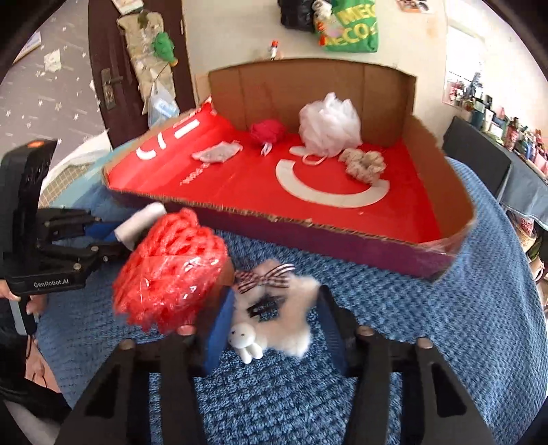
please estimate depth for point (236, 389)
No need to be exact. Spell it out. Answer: Ninety-three millimetres.
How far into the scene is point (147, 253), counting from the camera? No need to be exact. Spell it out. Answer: Ninety-two millimetres.
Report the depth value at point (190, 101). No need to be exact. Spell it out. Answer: One thousand two hundred sixty-seven millimetres.
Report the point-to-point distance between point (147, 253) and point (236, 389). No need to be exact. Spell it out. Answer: Eighty-eight millimetres.
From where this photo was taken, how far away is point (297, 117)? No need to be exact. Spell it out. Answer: Three hundred fourteen millimetres.
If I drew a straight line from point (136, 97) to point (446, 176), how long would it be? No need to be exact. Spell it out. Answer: One thousand four hundred forty-one millimetres.
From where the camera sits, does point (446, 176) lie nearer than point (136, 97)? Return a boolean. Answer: True
